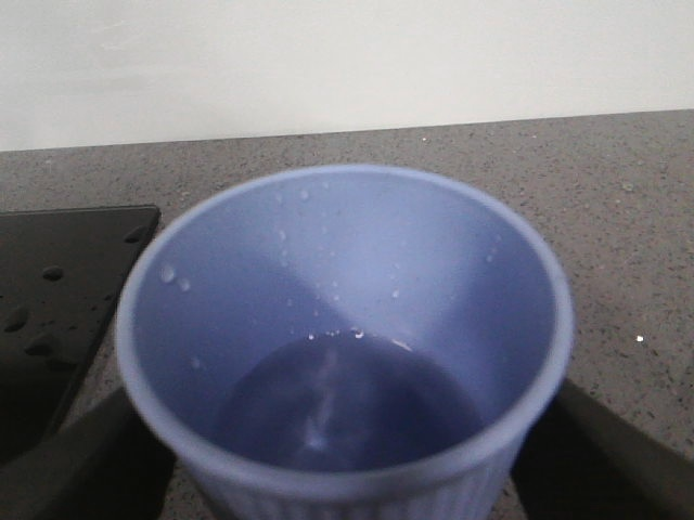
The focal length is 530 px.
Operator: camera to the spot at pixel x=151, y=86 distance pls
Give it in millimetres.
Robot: approximately 391 millimetres
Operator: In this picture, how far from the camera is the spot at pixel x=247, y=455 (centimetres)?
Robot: approximately 13.2 centimetres
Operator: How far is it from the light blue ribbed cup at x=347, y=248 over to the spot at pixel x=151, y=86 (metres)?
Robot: approximately 0.303 metres
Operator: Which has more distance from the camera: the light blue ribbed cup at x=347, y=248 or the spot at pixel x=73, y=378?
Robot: the spot at pixel x=73, y=378
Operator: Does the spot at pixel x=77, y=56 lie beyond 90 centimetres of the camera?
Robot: no
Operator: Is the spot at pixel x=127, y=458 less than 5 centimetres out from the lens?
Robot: no
